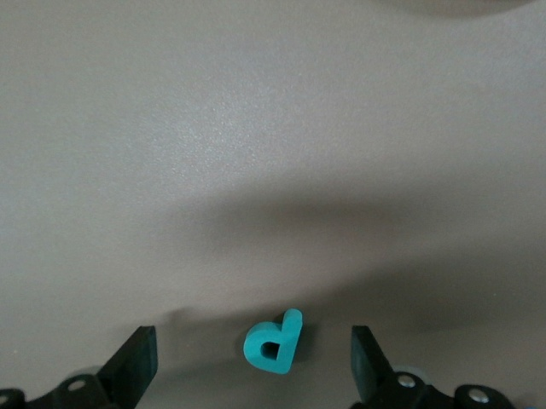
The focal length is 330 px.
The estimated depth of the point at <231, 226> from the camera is 16.5 centimetres.
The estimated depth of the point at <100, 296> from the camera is 17.0 centimetres.
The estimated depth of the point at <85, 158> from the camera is 16.3 centimetres.
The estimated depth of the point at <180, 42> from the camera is 15.6 centimetres.
